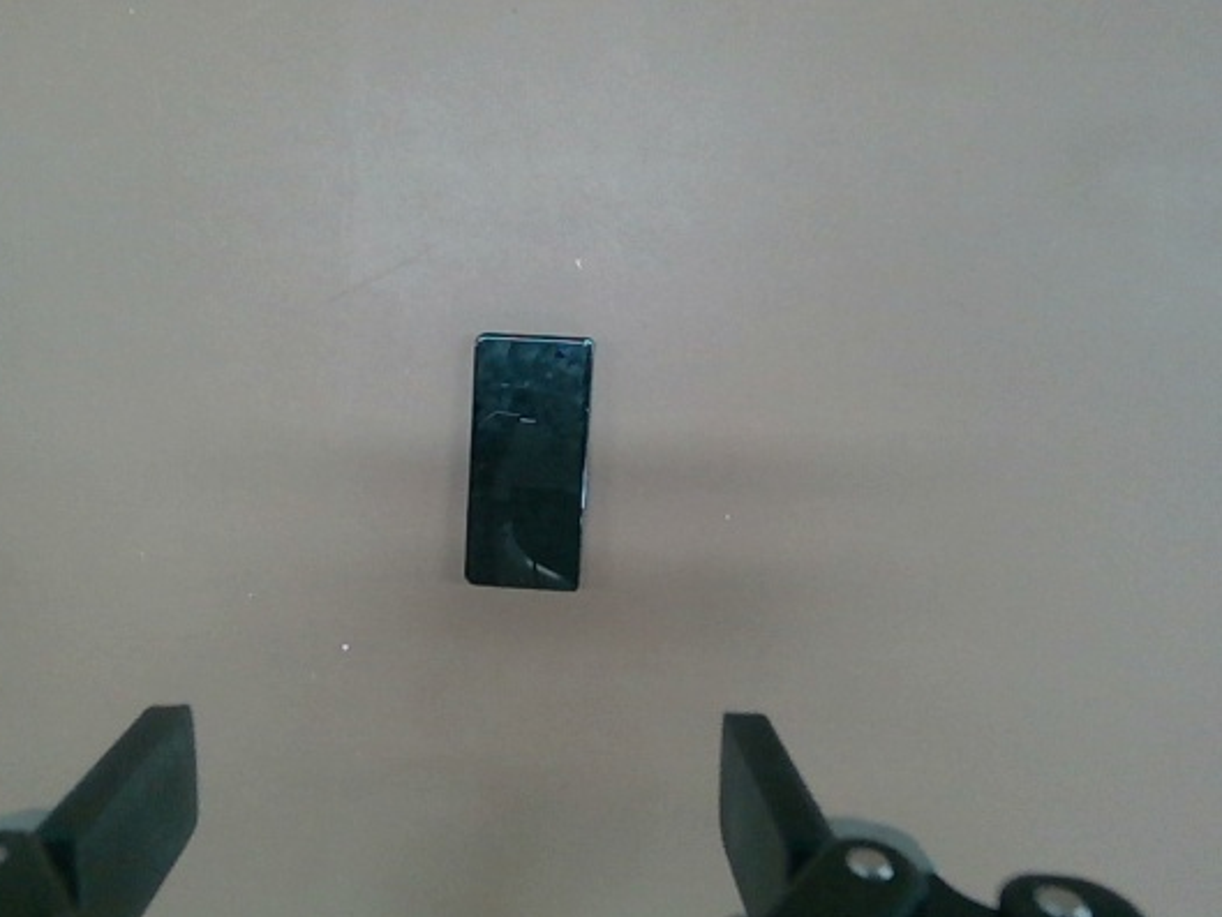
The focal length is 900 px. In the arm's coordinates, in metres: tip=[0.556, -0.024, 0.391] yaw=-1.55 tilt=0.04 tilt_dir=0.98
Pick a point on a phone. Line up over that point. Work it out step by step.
Phone: at (532, 460)
Spot straight below the gripper: (525, 448)
Gap right in the image ≈ 0.004 m
Gap up in the image ≈ -0.007 m
Image right, in the arm's axes = (cos(yaw), sin(yaw)) = (cos(-1.55), sin(-1.55)) = (0.021, -1.000)
Image up, in the arm's axes = (-sin(yaw), cos(yaw)) = (1.000, 0.021)
Move = gap right · image right + gap up · image up = 0.004 · (0.021, -1.000) + (-0.007) · (1.000, 0.021) = (-0.007, -0.004) m
Target = tip + move = (0.556, -0.024) + (-0.007, -0.004) = (0.549, -0.028) m
Distance to move = √((-0.007)² + (-0.004)²) = 0.008 m
Lined up already (within 0.02 m)? 0.008 < 0.02, so yes
